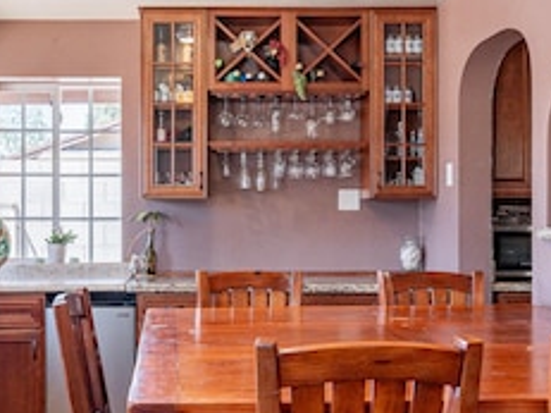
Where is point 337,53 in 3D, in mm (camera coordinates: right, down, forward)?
(336, -868, 4468)

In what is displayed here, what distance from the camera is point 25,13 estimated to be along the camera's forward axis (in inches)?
170

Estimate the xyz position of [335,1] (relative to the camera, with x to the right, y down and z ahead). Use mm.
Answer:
(307, -1109, 4249)

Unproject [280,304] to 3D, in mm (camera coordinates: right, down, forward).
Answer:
(9, 385, 3087)

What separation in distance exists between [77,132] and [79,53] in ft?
1.53

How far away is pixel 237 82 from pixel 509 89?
4.84 feet

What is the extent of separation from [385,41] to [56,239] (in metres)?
2.17

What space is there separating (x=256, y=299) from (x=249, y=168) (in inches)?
62.4

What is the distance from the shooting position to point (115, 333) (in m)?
3.87

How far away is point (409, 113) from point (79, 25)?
197 centimetres

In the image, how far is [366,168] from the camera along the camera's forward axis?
15.1ft

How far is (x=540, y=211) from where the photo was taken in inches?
121

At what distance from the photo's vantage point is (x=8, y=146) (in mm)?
4556

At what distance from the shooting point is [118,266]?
4.53 m

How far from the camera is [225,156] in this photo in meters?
4.57

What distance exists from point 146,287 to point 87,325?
5.08 feet

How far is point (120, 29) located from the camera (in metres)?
4.55

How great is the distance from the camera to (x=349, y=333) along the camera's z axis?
242 cm
